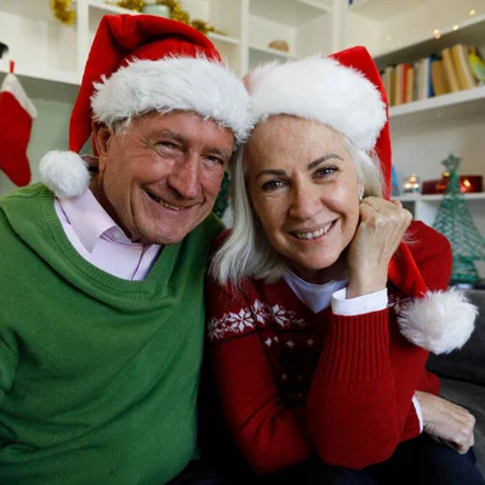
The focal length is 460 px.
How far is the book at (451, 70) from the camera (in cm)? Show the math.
Opposite edges: (445, 48), (455, 91)
True size ≈ 24.7 cm
Apparent size = sqrt((455 - 445)^2 + (91 - 48)^2) = 44 px
Depth = focal length * true size / apparent size = 460 * 24.7 / 44 = 258.2 cm
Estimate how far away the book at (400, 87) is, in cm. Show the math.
Opposite edges: (401, 63), (398, 104)
True size ≈ 25.7 cm
Apparent size = sqrt((401 - 398)^2 + (104 - 63)^2) = 41 px
Depth = focal length * true size / apparent size = 460 * 25.7 / 41 = 288.3 cm
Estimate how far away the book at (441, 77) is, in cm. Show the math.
Opposite edges: (435, 59), (442, 94)
True size ≈ 20.7 cm
Apparent size = sqrt((442 - 435)^2 + (94 - 59)^2) = 36 px
Depth = focal length * true size / apparent size = 460 * 20.7 / 36 = 264.5 cm
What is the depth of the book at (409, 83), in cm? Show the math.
Opposite edges: (409, 64), (408, 102)
True size ≈ 23.5 cm
Apparent size = sqrt((409 - 408)^2 + (102 - 64)^2) = 38 px
Depth = focal length * true size / apparent size = 460 * 23.5 / 38 = 284.5 cm
